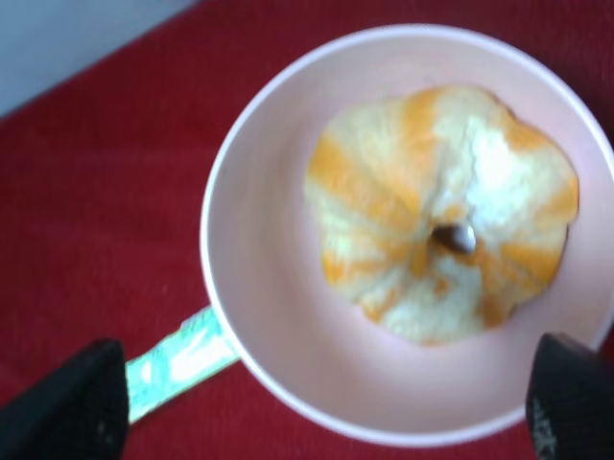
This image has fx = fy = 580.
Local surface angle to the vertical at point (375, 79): 18°
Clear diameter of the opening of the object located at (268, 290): 14 cm
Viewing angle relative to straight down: 12°
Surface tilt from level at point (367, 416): 75°
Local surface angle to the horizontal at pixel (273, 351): 71°
